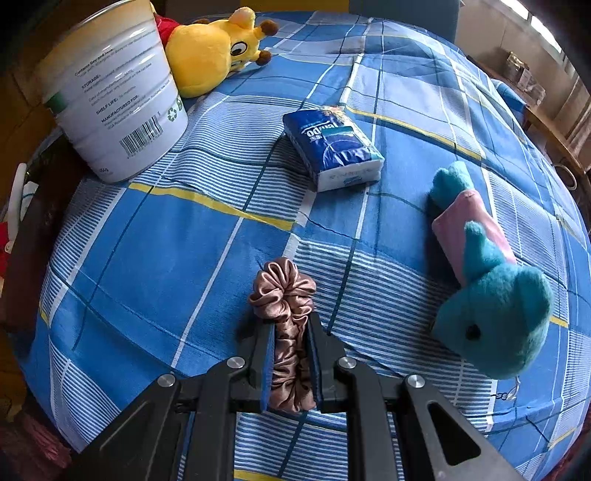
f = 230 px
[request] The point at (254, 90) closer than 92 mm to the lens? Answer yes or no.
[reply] No
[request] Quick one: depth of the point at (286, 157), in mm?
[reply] 164 mm
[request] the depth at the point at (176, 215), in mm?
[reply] 147 mm
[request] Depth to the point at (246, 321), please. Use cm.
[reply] 11.9 cm
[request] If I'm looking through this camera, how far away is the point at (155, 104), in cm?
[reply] 13.4 cm
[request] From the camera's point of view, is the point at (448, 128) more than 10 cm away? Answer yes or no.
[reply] Yes
